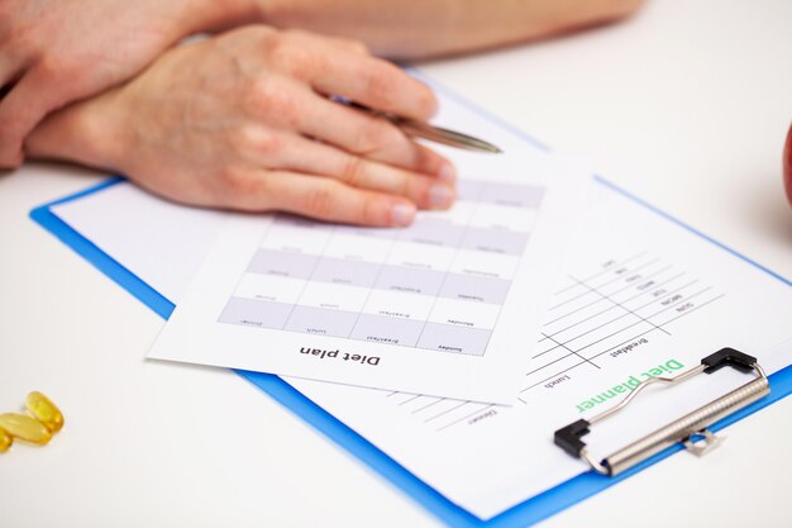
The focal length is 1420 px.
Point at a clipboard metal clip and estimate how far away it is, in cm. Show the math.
Pixel: (678, 427)
Endpoints: (577, 457), (764, 376)
Apparent span = sqrt((764 - 577)^2 + (457 - 376)^2) = 204 px
Real span ≈ 11.0 cm
Distance from the camera = focal length * real span / apparent span = 1420 * 11.0 / 204 = 76.6 cm
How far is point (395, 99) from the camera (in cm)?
97.2
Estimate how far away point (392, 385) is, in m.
0.81
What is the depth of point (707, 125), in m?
1.04
